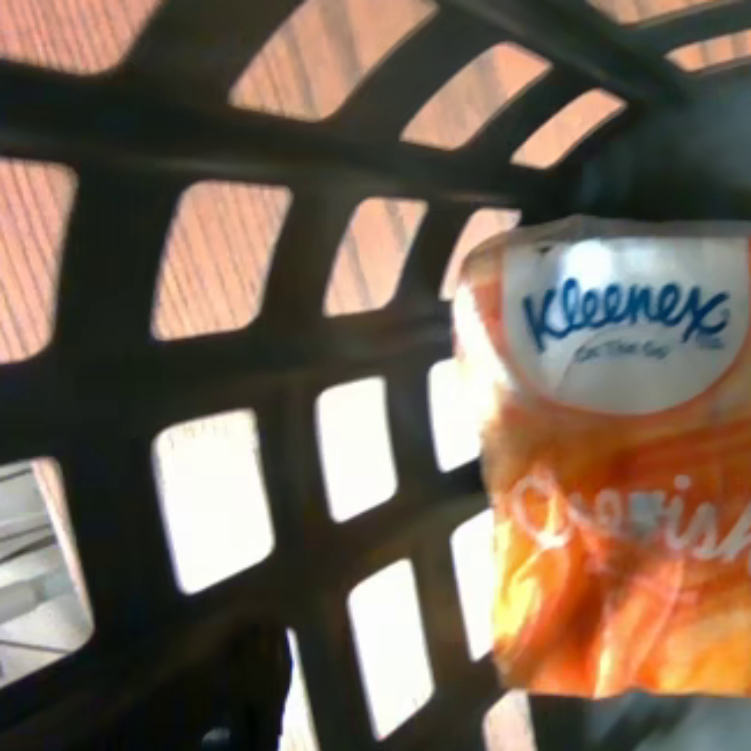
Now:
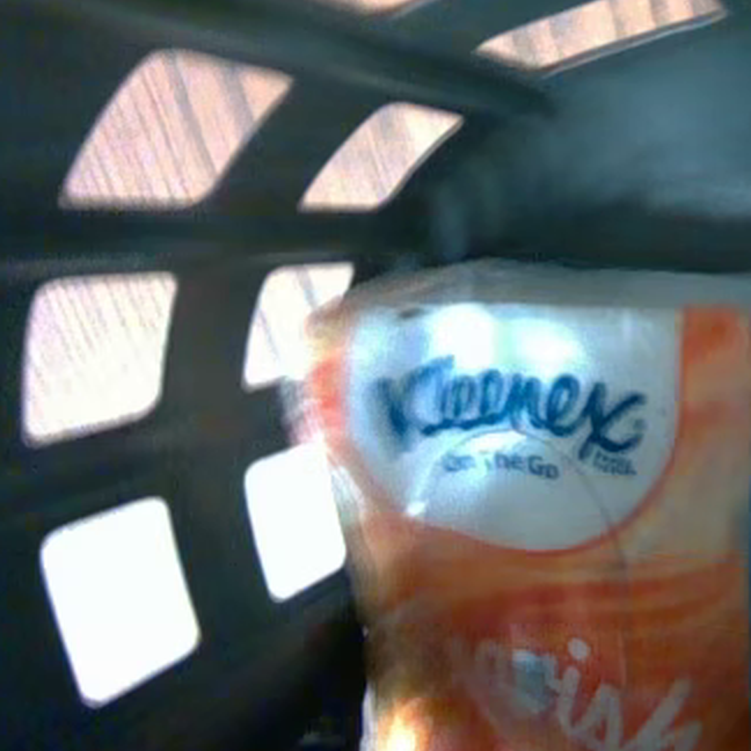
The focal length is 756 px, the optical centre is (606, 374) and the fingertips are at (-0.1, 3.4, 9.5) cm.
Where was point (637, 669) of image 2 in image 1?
[728, 489]
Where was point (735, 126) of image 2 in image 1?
out of view
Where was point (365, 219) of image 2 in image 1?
[537, 176]
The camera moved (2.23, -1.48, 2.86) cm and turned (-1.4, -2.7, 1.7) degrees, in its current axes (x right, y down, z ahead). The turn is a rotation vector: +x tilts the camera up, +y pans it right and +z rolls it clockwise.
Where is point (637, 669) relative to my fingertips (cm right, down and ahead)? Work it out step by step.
Match in image 1: (728, 489)
Lens distortion: small
Corrected for the turn = (728, 489) rotated by (1.4, 2.7, -1.7) degrees = (767, 467)
Disparity in y = 467 - 669 = -202 px
Pixels from centre = 467 - 374 = 93 px
Depth = (focal length * move down - pixels from centre * move ahead) / disparity = (756 * (-1.48) - 93 * 2.86) / (-202) = (-1118.88 - 265.98) / (-202) = -1384.86 / (-202) = 6.9 cm
Right of the camera = (x - centre x) * depth / focal length = (637 - 606) * 6.9 / 756 = 0.3 cm
Down from the camera = (y - centre y) * depth / focal length = (669 - 374) * 6.9 / 756 = 2.7 cm
From the fingertips = (right, down, depth) - fingertips = (0.3, 2.7, 6.9) - (-0.1, 3.4, 9.5) = (0.4, -0.7, -2.6) cm
Would closing now pinch that exact spot? maybe
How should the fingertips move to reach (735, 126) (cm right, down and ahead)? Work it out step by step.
Match in image 1: out of view, so can't triangulate
Depth ~ 8.4 cm
Right of the camera = (x - centre x) * depth / focal length = (735 - 606) * 8.4 / 756 = 1.4 cm
Down from the camera = (y - centre y) * depth / focal length = (126 - 374) * 8.4 / 756 = -2.8 cm
From the fingertips = (right, down, depth) - fingertips = (1.4, -2.8, 8.4) - (-0.1, 3.4, 9.5) = (1.5, -6.2, -1.1) cm
Would closing now pinch that exact spot? no
